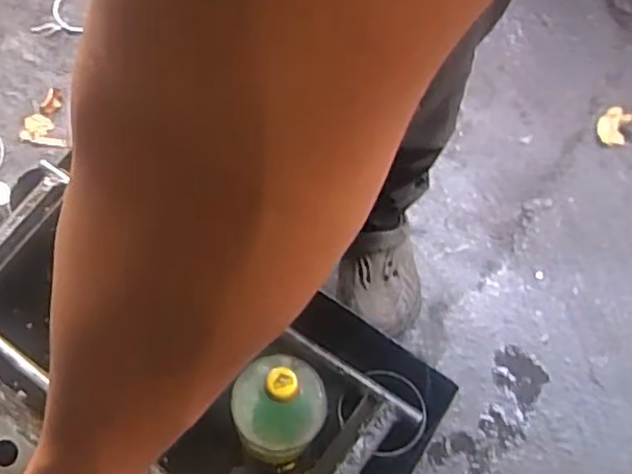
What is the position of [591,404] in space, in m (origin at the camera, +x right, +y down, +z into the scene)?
(0.375, 0.237, 0.951)

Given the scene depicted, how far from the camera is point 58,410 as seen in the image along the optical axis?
24.9 cm

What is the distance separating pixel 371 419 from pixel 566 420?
13.56 inches

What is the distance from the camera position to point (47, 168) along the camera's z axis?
0.84m

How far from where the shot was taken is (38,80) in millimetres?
1097

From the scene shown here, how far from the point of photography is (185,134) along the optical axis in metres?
0.15

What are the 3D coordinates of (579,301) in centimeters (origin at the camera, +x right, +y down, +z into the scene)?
(37.2, 10.1, 101.6)

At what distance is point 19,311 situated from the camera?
0.99 m

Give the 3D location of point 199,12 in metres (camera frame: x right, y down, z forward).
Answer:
(-0.022, -0.040, 0.126)

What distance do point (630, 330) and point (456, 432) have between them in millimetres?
296

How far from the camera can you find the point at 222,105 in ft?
0.45

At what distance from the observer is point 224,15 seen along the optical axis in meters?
0.12

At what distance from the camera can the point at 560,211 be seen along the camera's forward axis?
1.07 m

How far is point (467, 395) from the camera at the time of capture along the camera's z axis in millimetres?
935

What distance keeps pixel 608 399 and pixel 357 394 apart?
0.41m
